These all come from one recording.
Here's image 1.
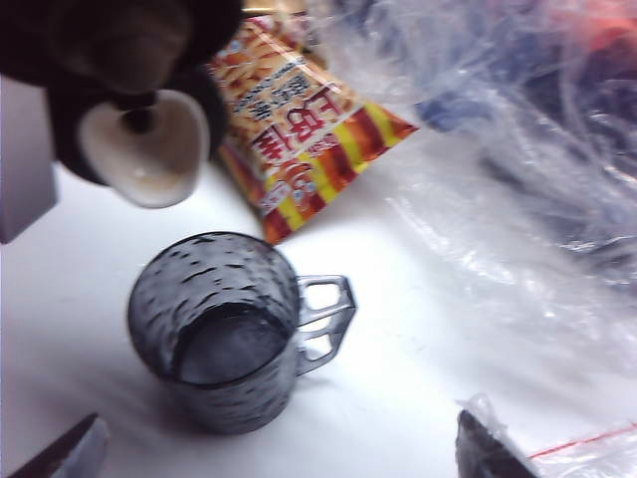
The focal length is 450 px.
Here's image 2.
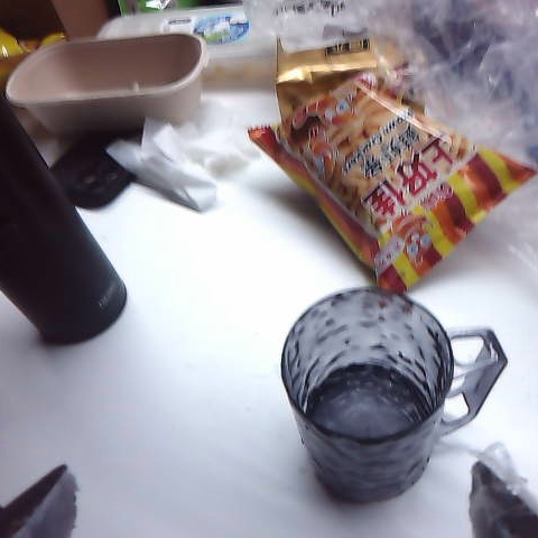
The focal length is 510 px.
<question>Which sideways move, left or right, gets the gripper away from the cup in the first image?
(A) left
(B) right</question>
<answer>B</answer>
